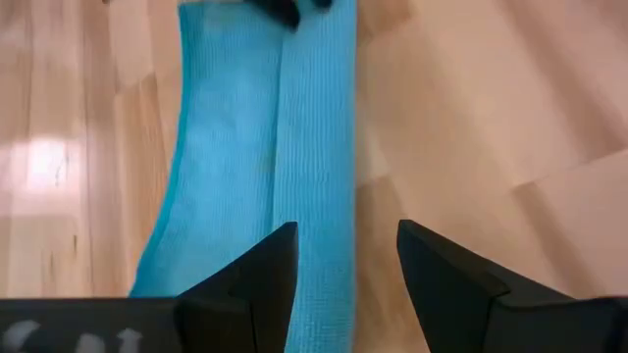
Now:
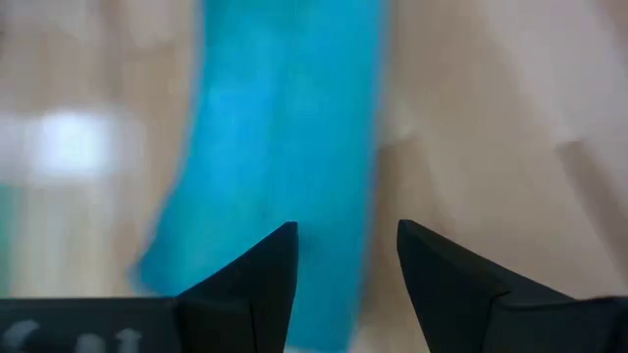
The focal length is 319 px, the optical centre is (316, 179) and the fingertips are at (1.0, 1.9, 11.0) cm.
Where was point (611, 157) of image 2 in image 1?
[557, 197]
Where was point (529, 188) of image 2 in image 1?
[491, 224]
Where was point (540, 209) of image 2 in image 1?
[500, 243]
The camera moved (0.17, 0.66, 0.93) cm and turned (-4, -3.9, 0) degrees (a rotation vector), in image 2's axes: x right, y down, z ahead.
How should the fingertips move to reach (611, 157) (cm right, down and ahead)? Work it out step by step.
Same point in image 1: (557, 197)
Lens distortion: small
With the camera's turn undone = (557, 197) rotated by (4, 3.9, 0) degrees = (593, 175)
Shift in x = 593 - 611 = -18 px
Pixels from centre = 593 - 316 = 277 px
Depth = (focal length × move right - pixels from centre × move ahead) / shift = (319 × 0.17 - 277 × 0.93) / (-18) = (54.23 - 257.61) / (-18) = -203.38 / (-18) = 11.3 cm
Right of the camera ≈ 10.6 cm
Down from the camera ≈ -0.8 cm
From the fingertips = (right, down, depth) - fingertips = (10.6, -0.8, 11.3) - (1.0, 1.9, 11.0) = (9.6, -2.7, 0.3) cm
Between the fingers? no
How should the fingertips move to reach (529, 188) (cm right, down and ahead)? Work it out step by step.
Same point in image 1: (491, 224)
Lens distortion: small
With the camera's turn undone = (491, 224) rotated by (4, 3.9, 0) degrees = (519, 203)
Shift in y = 203 - 188 = 15 px
Pixels from centre = 203 - 179 = 24 px
Depth = (focal length × move down - pixels from centre × move ahead) / shift = (319 × 0.66 - 24 × 0.93) / 15 = (210.54 - 22.32) / 15 = 188.22 / 15 = 12.5 cm
Right of the camera = (x - centre x) × depth / focal length = (529 - 316) × 12.5 / 319 = 8.3 cm
Down from the camera = (y - centre y) × depth / focal length = (188 - 179) × 12.5 / 319 = 0.4 cm
From the fingertips = (right, down, depth) - fingertips = (8.3, 0.4, 12.5) - (1.0, 1.9, 11.0) = (7.3, -1.5, 1.5) cm
Between the fingers? no
